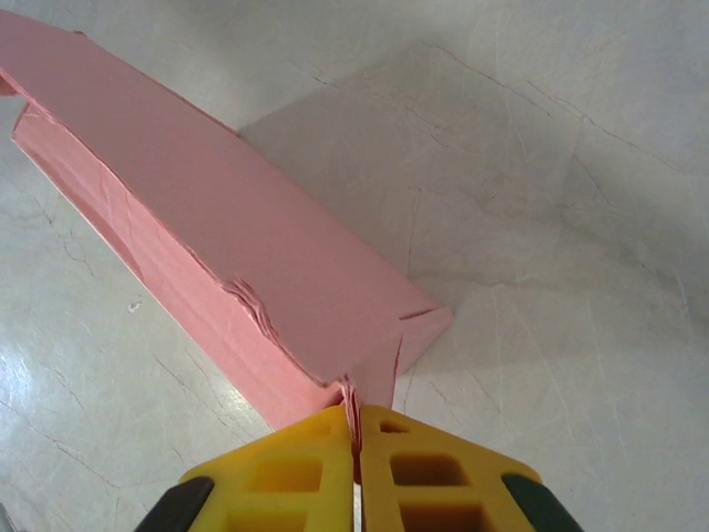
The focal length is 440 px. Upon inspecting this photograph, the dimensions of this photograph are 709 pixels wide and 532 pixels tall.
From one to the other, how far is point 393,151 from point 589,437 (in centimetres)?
15.3

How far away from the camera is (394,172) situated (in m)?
0.212

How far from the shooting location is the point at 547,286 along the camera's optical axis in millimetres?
188

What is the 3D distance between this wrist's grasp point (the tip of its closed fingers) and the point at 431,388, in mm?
115

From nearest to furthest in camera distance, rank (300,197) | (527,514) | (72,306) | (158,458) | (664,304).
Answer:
1. (527,514)
2. (664,304)
3. (300,197)
4. (158,458)
5. (72,306)

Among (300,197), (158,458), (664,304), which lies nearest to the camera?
(664,304)

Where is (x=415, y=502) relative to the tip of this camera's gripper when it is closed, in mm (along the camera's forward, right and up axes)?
(-35, 7, 4)

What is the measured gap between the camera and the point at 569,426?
0.596 ft

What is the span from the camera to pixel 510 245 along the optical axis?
0.193 meters

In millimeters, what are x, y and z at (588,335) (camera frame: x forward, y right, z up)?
(181, 100, -28)

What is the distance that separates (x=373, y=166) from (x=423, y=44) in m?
0.064

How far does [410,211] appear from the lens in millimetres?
208

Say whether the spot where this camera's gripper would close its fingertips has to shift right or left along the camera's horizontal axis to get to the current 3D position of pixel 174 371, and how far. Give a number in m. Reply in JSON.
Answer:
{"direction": "left", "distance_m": 0.100}

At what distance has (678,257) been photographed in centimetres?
17.3

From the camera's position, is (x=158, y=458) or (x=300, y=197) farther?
(x=158, y=458)

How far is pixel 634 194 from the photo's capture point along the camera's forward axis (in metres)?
0.179

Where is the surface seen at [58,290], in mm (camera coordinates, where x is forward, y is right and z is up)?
(276, -186, -15)

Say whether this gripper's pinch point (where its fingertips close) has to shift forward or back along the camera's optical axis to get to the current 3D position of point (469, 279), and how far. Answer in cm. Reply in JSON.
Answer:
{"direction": "forward", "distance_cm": 10.5}

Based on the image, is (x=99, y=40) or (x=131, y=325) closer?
(x=131, y=325)

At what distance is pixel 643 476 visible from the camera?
172 mm

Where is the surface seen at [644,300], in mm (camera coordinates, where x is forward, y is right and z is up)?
(176, 120, -14)

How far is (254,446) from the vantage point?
0.073 meters

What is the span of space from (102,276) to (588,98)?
10.95 inches

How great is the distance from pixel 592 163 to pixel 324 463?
0.578 feet

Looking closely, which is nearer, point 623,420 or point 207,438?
point 623,420

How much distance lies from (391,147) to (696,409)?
0.168 meters
